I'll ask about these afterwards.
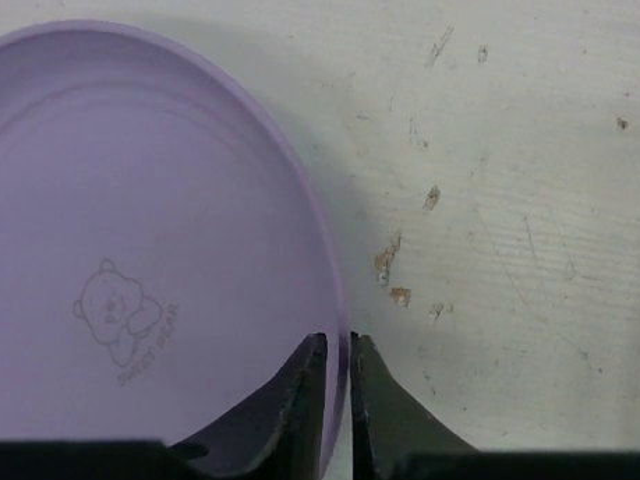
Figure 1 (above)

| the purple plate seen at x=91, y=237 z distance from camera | 8.3 inches |
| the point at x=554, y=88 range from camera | 7.5 inches |
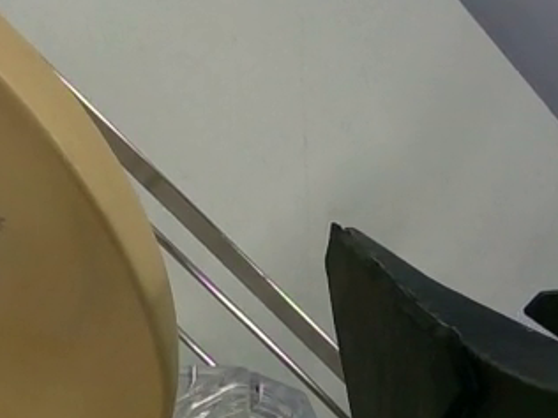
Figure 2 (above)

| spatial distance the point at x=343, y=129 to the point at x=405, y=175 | 2.1 inches |
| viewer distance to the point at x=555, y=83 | 24.6 inches |
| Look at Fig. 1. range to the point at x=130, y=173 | 8.0 inches |
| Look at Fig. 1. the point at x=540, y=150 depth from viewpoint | 7.5 inches |
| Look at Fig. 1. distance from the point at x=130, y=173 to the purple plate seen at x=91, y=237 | 1.2 inches |
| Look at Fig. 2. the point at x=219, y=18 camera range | 16.8 inches |
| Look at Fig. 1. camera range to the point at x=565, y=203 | 7.4 inches |
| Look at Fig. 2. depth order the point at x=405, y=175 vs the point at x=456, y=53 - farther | The point at x=456, y=53 |
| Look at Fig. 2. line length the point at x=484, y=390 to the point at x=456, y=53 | 19.8 inches |
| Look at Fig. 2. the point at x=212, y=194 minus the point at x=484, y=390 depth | 11.8 inches |
